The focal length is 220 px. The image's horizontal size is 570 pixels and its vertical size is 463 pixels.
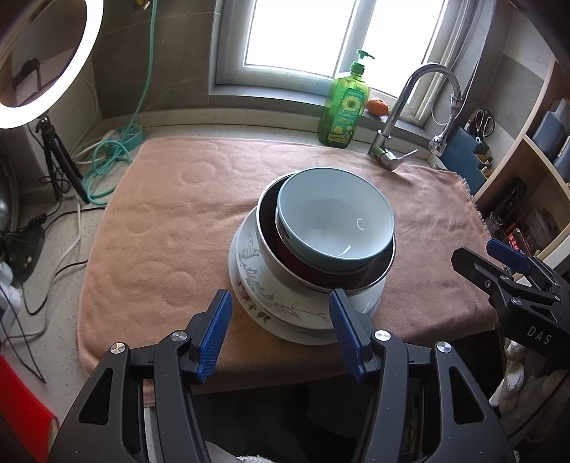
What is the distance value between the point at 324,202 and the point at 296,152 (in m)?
0.26

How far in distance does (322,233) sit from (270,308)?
0.09m

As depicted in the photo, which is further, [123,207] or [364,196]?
[123,207]

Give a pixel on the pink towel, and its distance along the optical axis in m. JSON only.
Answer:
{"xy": [171, 228], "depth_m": 0.286}

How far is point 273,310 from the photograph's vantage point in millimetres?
203

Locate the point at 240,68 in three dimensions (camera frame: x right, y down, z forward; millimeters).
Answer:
(-121, -503, 505)

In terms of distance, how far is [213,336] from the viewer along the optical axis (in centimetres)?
8.3

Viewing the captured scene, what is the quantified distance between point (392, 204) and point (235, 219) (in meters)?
0.31

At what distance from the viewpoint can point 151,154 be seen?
14.22 inches

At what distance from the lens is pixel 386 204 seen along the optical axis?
196 mm

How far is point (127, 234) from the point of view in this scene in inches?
10.44

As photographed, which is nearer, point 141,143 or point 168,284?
point 168,284

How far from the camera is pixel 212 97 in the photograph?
0.48 metres

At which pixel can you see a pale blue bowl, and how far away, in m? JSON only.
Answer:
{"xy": [321, 214], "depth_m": 0.219}

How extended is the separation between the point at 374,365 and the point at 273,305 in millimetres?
156

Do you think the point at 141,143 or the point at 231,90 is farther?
the point at 231,90

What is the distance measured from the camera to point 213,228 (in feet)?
0.98

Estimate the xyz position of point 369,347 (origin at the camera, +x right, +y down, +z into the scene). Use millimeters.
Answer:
(34, 42, 71)

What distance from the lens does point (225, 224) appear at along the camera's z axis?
0.30m
